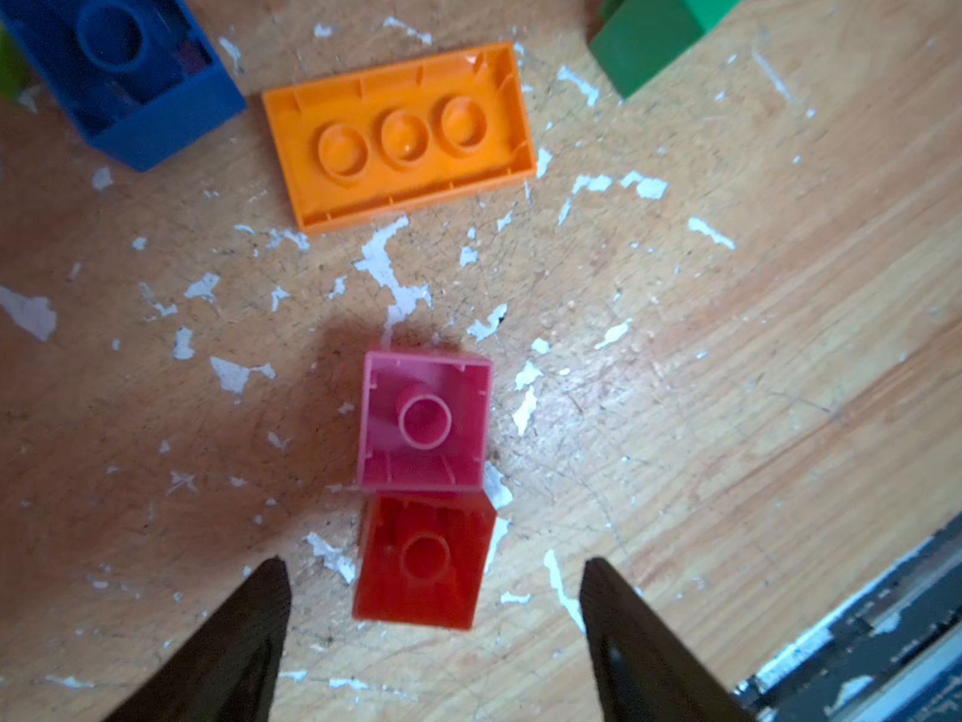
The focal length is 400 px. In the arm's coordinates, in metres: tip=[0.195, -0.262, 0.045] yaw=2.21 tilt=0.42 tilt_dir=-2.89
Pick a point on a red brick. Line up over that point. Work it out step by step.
Red brick: pixel (421, 561)
Where the gripper would land: (425, 546)
Gap right in the image ≈ -0.001 m
Gap up in the image ≈ -0.004 m
Image right, in the arm's axes = (cos(yaw), sin(yaw)) = (cos(2.21), sin(2.21)) = (-0.597, 0.803)
Image up, in the arm's axes = (-sin(yaw), cos(yaw)) = (-0.803, -0.597)
Move = gap right × image right + gap up × image up = -0.001 × (-0.597, 0.803) + (-0.004) × (-0.803, -0.597) = (0.004, 0.002) m
New position = tip + move = (0.195, -0.262) + (0.004, 0.002) = (0.199, -0.260) m
Length of the move = √(0.004² + 0.002²) = 0.004 m
Lined up already (within 0.02 m)? 0.004 < 0.02, so yes
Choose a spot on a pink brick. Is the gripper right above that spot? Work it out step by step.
Pink brick: pixel (423, 421)
Where the gripper would land: (425, 546)
Gap right in the image ≈ 0.000 m
Gap up in the image ≈ 0.031 m
Image right, in the arm's axes = (cos(yaw), sin(yaw)) = (cos(2.21), sin(2.21)) = (-0.597, 0.803)
Image up, in the arm's axes = (-sin(yaw), cos(yaw)) = (-0.803, -0.597)
Move = gap right × image right + gap up × image up = 0.000 × (-0.597, 0.803) + 0.031 × (-0.803, -0.597) = (-0.025, -0.019) m
New position = tip + move = (0.195, -0.262) + (-0.025, -0.019) = (0.170, -0.281) m
Length of the move = √((-0.025)² + (-0.019)²) = 0.031 m
Lined up (within 0.02 m)? 0.031 ≥ 0.02, so no
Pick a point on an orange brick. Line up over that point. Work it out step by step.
Orange brick: pixel (399, 136)
Where the gripper would land: (425, 546)
Gap right in the image ≈ -0.006 m
Gap up in the image ≈ 0.101 m
Image right, in the arm's axes = (cos(yaw), sin(yaw)) = (cos(2.21), sin(2.21)) = (-0.597, 0.803)
Image up, in the arm's axes = (-sin(yaw), cos(yaw)) = (-0.803, -0.597)
Move = gap right × image right + gap up × image up = -0.006 × (-0.597, 0.803) + 0.101 × (-0.803, -0.597) = (-0.078, -0.065) m
New position = tip + move = (0.195, -0.262) + (-0.078, -0.065) = (0.117, -0.327) m
Length of the move = √((-0.078)² + (-0.065)²) = 0.102 m
Lined up already (within 0.02 m)? 0.102 ≥ 0.02, so no
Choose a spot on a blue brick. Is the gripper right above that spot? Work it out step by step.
Blue brick: pixel (130, 82)
Where the gripper would land: (425, 546)
Gap right in the image ≈ -0.065 m
Gap up in the image ≈ 0.104 m
Image right, in the arm's axes = (cos(yaw), sin(yaw)) = (cos(2.21), sin(2.21)) = (-0.597, 0.803)
Image up, in the arm's axes = (-sin(yaw), cos(yaw)) = (-0.803, -0.597)
Move = gap right × image right + gap up × image up = -0.065 × (-0.597, 0.803) + 0.104 × (-0.803, -0.597) = (-0.045, -0.114) m
New position = tip + move = (0.195, -0.262) + (-0.045, -0.114) = (0.150, -0.376) m
Length of the move = √((-0.045)² + (-0.114)²) = 0.123 m
Lined up (within 0.02 m)? 0.123 ≥ 0.02, so no
